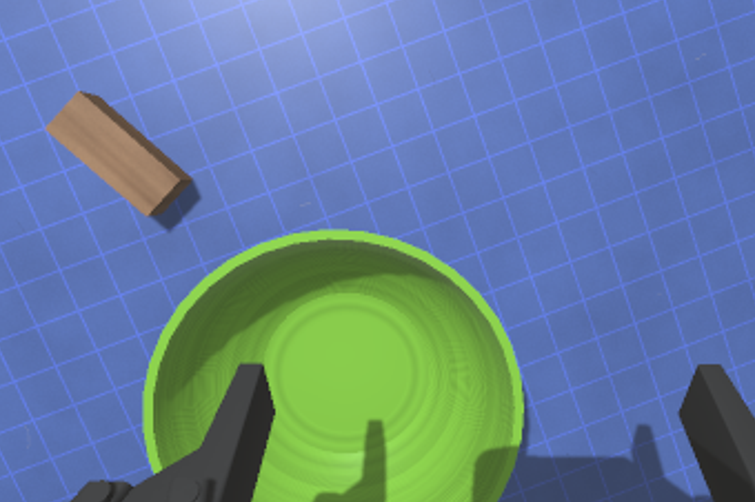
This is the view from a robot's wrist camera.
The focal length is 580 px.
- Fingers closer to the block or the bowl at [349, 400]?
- The bowl
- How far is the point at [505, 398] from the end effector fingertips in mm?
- 69 mm
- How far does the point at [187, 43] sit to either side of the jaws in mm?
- 99 mm left
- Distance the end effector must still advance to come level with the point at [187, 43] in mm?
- 126 mm
